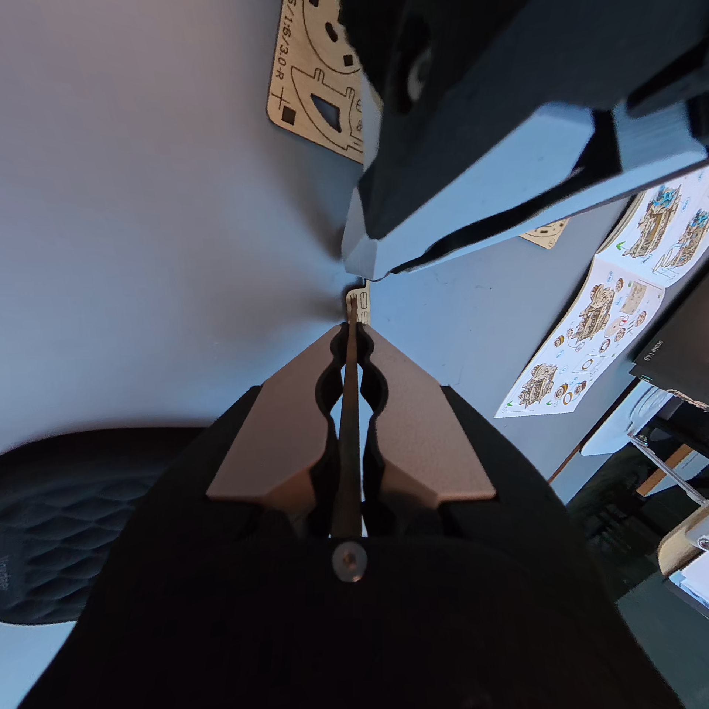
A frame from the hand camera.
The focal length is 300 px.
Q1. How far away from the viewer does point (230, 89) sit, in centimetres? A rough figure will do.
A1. Its depth is about 10 centimetres.

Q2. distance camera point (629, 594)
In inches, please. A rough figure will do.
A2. Looks like 134 inches.

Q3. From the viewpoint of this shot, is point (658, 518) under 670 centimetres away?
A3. yes

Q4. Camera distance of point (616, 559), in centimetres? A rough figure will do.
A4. Estimated at 385 centimetres.

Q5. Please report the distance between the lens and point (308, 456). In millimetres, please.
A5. About 73 millimetres from the camera.

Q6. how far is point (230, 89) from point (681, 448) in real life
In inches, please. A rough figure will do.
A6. Somewhere around 71 inches.

